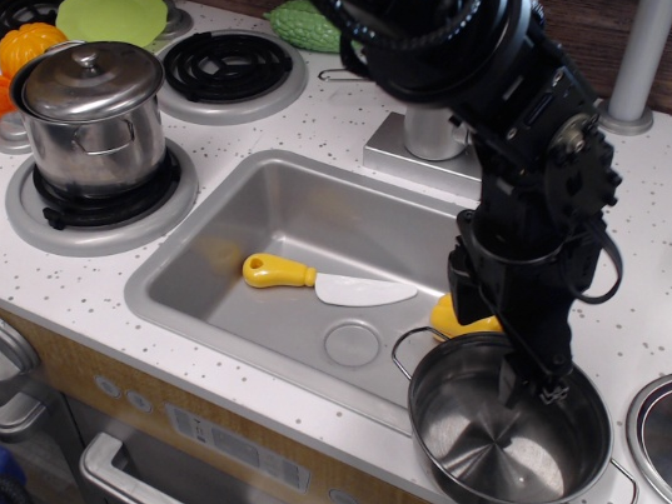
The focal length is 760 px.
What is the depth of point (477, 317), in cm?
43.0
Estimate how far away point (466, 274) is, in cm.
39.3
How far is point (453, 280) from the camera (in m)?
0.41
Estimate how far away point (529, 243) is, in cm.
31.1
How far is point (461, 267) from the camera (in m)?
0.39
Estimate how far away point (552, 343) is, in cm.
34.2
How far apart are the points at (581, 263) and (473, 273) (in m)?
0.07
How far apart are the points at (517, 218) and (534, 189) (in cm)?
1.5
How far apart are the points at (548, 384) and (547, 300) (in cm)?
3.9
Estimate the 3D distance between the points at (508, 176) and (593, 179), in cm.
3.2
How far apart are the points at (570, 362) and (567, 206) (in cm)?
8.1
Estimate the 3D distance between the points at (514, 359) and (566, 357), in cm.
2.8
